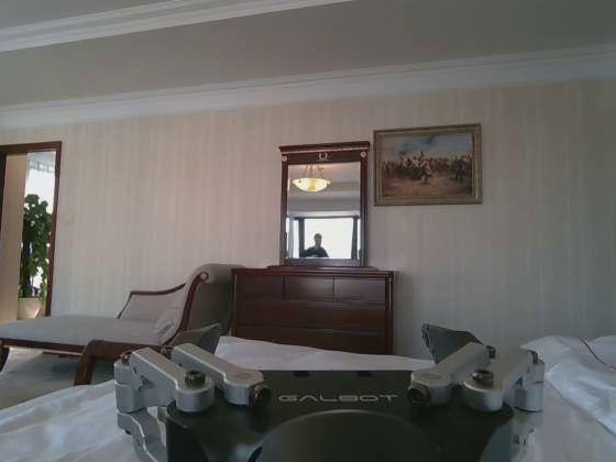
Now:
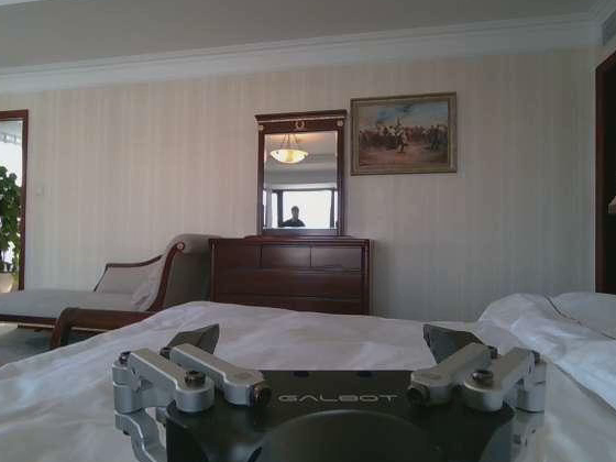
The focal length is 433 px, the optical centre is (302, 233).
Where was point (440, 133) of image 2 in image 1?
[464, 164]
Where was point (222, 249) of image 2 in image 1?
[245, 279]
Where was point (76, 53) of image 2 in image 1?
[108, 87]
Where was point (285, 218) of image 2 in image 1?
[307, 245]
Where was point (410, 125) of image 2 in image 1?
[434, 156]
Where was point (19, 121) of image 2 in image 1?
[52, 152]
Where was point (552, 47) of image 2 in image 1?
[578, 79]
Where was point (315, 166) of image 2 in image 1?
[337, 194]
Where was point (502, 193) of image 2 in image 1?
[529, 225]
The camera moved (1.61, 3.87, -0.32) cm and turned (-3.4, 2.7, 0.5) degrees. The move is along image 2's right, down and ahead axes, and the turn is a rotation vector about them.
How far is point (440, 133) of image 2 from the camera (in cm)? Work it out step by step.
Match in image 1: (464, 164)
Lens distortion: small
Without the rotation = (464, 164) rotated by (3.4, -2.7, -0.5) degrees = (442, 137)
Parallax in y = 137 − 133 = 4 px, too small to triangulate
Estimated depth ≈ 322.9 cm
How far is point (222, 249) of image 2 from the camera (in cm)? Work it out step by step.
Match in image 1: (245, 279)
Lens distortion: small
Without the rotation = (245, 279) rotated by (3.4, -2.7, -0.5) degrees = (225, 254)
Parallax in y = 254 − 249 = 5 px, too small to triangulate
Estimated depth ≈ 310.1 cm
